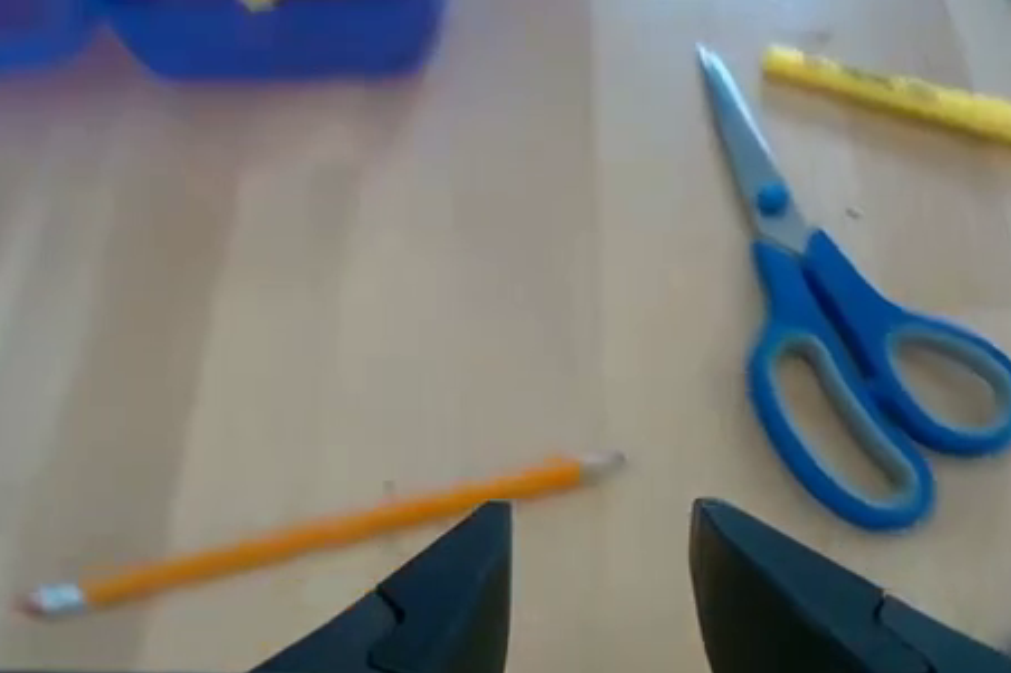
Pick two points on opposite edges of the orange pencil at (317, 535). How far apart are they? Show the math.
Physical size ~ 19.0 cm
Endpoints: (27, 608), (621, 459)
Size in the image = sqrt((621 - 27)**2 + (608 - 459)**2) = 612 px
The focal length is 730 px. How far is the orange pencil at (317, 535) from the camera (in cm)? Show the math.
Distance from the camera = focal length * physical size / size in the image = 730 * 19.0 / 612 = 22.7 cm
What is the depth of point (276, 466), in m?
0.235
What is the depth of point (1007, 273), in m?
0.239
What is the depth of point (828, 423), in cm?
22.3
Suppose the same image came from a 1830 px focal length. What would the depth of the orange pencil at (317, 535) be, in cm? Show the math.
Distance from the camera = focal length * physical size / size in the image = 1830 * 19.0 / 612 = 56.8 cm
